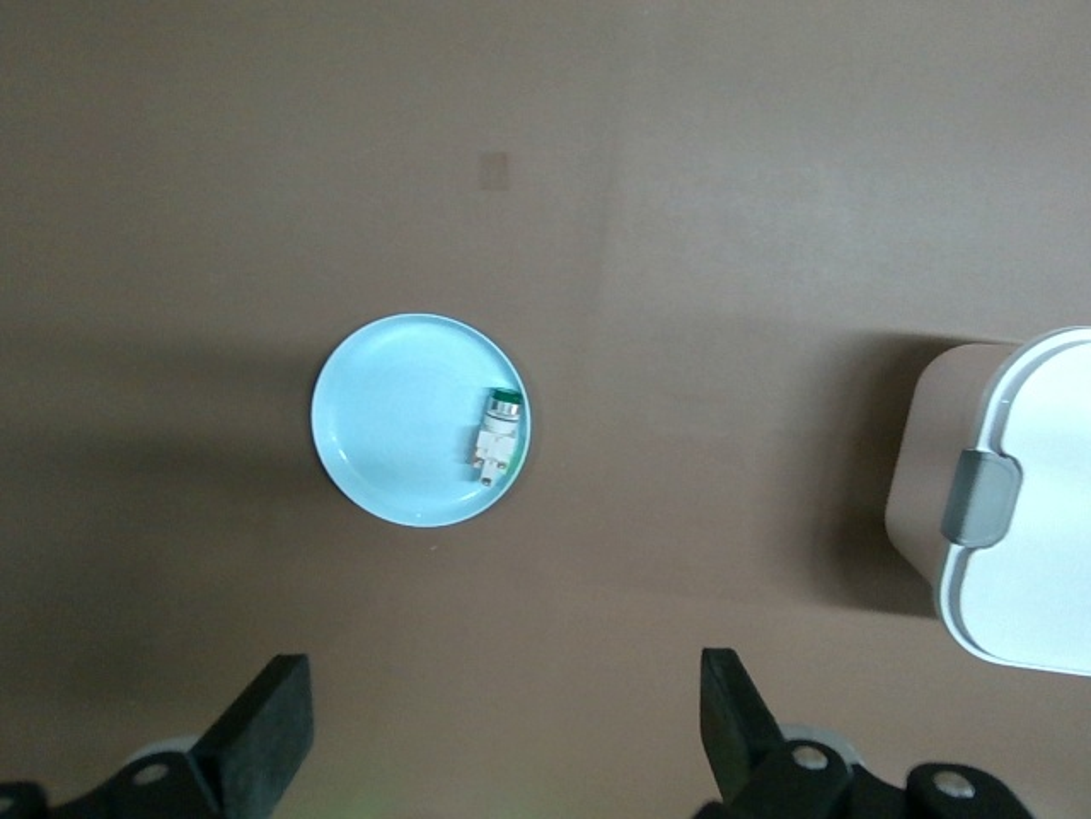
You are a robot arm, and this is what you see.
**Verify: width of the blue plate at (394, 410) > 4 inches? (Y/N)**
Y

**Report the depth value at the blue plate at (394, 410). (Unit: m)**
0.573 meters

